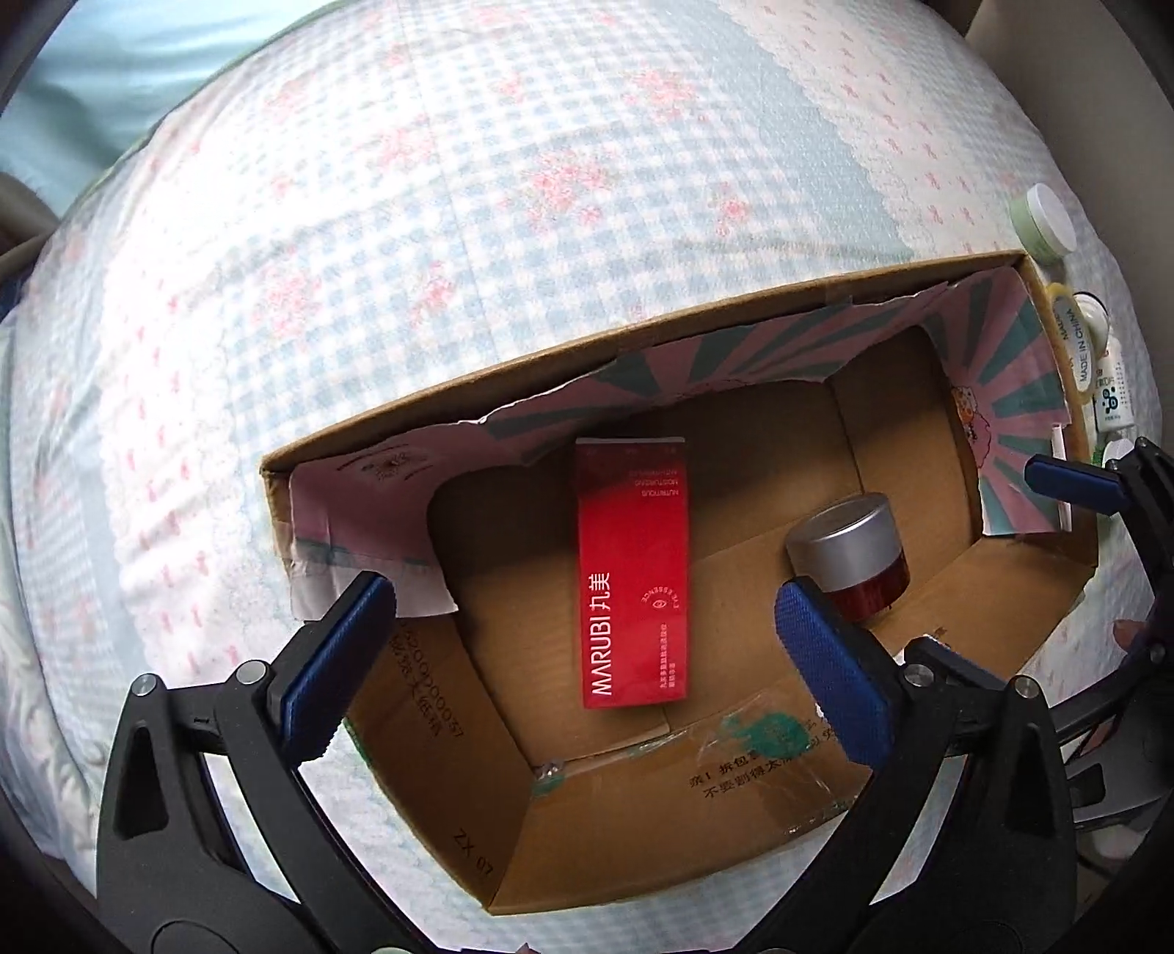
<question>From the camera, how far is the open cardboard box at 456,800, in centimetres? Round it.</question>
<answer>About 12 centimetres.</answer>
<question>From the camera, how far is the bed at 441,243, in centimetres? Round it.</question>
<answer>About 21 centimetres.</answer>
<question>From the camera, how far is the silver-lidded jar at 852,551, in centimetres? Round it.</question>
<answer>About 16 centimetres.</answer>
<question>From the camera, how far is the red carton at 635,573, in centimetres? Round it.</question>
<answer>About 16 centimetres.</answer>
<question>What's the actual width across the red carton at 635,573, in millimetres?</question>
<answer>About 41 millimetres.</answer>
